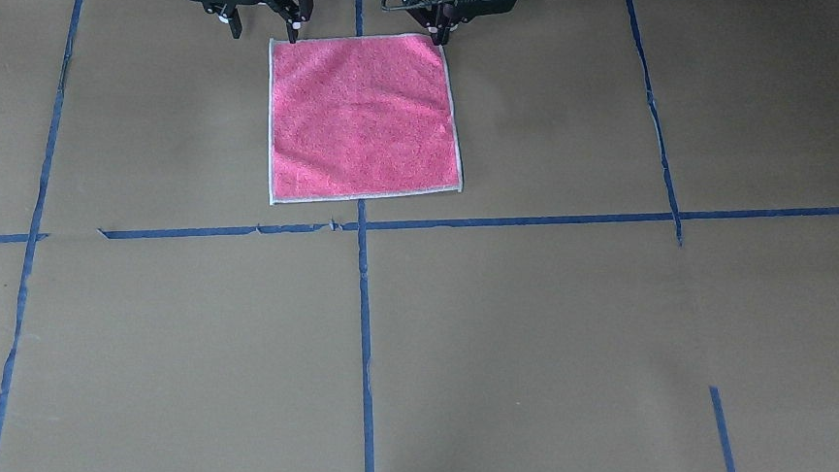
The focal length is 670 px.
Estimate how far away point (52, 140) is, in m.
0.86
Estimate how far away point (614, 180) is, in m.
0.88
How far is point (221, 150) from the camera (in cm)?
87.2
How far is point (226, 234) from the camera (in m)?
0.82
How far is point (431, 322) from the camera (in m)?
0.79
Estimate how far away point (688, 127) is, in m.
0.91
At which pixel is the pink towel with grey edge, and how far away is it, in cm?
(366, 117), 89.0 cm
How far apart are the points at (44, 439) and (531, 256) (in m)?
0.58
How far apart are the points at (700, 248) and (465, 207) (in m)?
0.30
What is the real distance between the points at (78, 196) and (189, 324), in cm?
22.1
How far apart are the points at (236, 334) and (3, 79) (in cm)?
47.5
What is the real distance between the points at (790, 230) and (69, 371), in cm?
88.5
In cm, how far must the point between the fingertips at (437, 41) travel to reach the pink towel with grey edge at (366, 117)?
15.5
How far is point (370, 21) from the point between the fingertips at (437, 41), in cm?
10.3
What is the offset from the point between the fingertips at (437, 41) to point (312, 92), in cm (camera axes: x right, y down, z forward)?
-17.1, 7.5, -3.9
